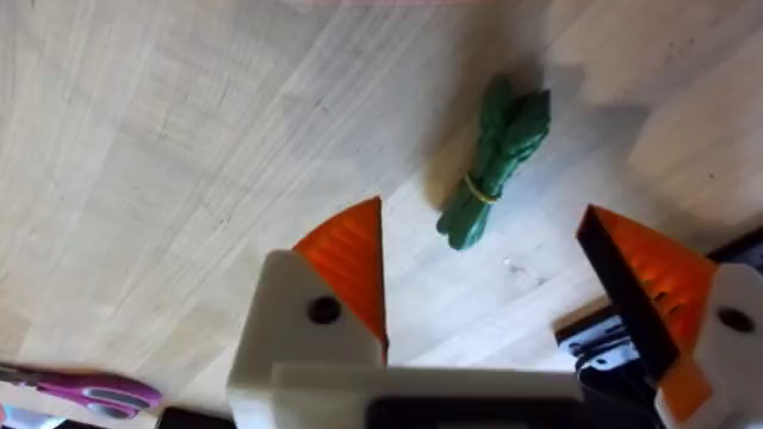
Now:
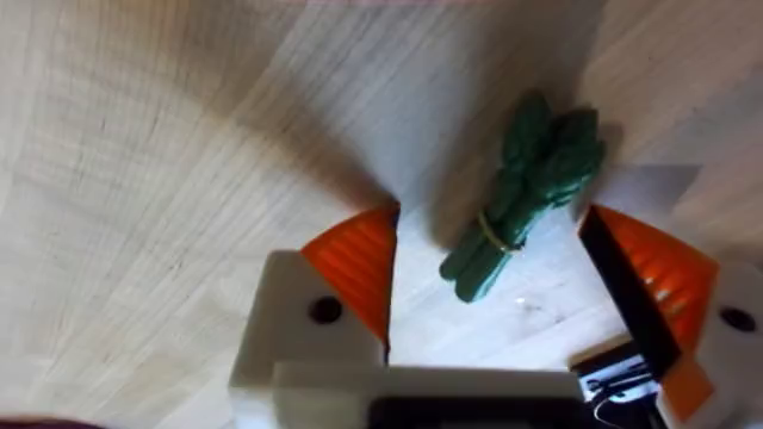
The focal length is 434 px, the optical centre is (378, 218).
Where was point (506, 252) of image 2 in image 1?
[486, 201]
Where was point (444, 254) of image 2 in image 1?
[439, 212]
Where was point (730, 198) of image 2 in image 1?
[672, 169]
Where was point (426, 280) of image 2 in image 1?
[425, 239]
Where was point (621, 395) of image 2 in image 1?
[602, 361]
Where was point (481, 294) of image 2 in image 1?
[469, 241]
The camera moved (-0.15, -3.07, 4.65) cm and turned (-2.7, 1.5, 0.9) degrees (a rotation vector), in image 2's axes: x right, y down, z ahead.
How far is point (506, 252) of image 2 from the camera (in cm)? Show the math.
Match in image 1: (486, 201)
Lens distortion: small
With the camera's turn undone = (486, 201) rotated by (2.7, -1.5, -0.9) degrees = (474, 179)
Shift in y = 179 - 252 = -73 px
Pixels from centre = 179 - 218 = -39 px
Depth = (focal length * move down - pixels from centre * move ahead) / shift = (434 * (-3.07) - (-39) * 4.65) / (-73) = (-1332.38 - (-181.35)) / (-73) = -1151.03 / (-73) = 15.8 cm
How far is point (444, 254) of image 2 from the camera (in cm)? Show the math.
Match in image 1: (439, 212)
Lens distortion: small
With the camera's turn undone = (439, 212) rotated by (2.7, -1.5, -0.9) degrees = (427, 191)
Shift in y = 191 - 254 = -63 px
Pixels from centre = 191 - 218 = -27 px
Depth = (focal length * move down - pixels from centre * move ahead) / shift = (434 * (-3.07) - (-27) * 4.65) / (-63) = (-1332.38 - (-125.55)) / (-63) = -1206.83 / (-63) = 19.2 cm
